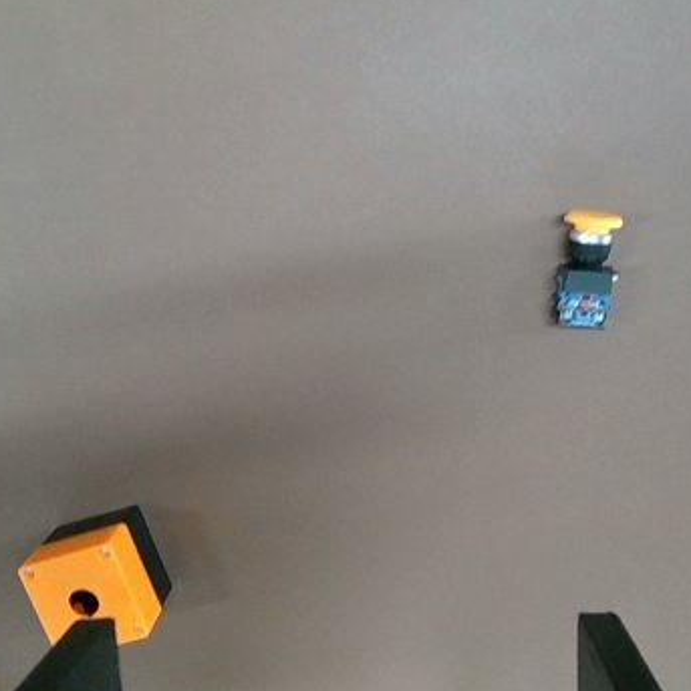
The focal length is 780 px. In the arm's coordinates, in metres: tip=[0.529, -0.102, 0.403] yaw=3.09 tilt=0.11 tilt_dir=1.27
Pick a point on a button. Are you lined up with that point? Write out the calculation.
Button: pixel (585, 270)
Spot straight below the gripper: (394, 301)
Gap right in the image ≈ 0.131 m
Gap up in the image ≈ 0.025 m
Image right, in the arm's axes = (cos(yaw), sin(yaw)) = (cos(3.09), sin(3.09)) = (-0.999, 0.052)
Image up, in the arm's axes = (-sin(yaw), cos(yaw)) = (-0.052, -0.999)
Move = gap right * image right + gap up * image up = 0.131 * (-0.999, 0.052) + 0.025 * (-0.052, -0.999) = (-0.132, -0.018) m
New position = tip + move = (0.529, -0.102) + (-0.132, -0.018) = (0.397, -0.120) m
Length of the move = sqrt((-0.132)^2 + (-0.018)^2) = 0.133 m
Lined up (within 0.02 m)? 0.133 >= 0.02, so no
